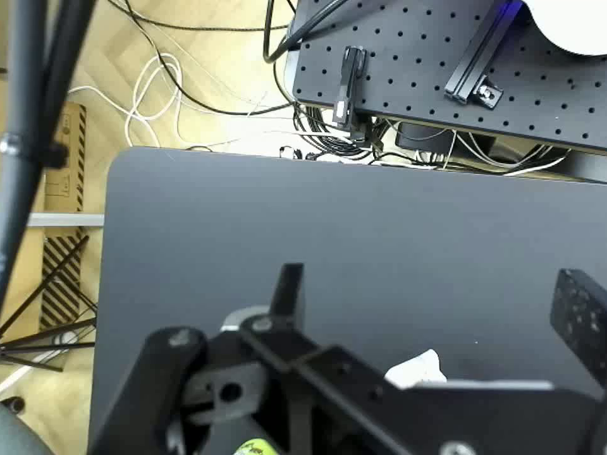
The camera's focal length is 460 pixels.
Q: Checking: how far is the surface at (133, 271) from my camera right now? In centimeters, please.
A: That's 74.0cm.
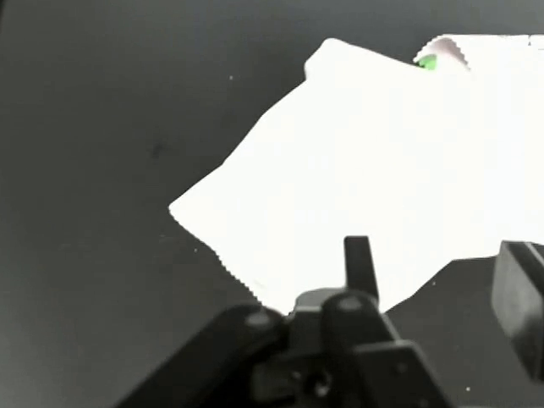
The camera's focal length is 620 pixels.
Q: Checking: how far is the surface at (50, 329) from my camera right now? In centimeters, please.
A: That's 36.3cm.
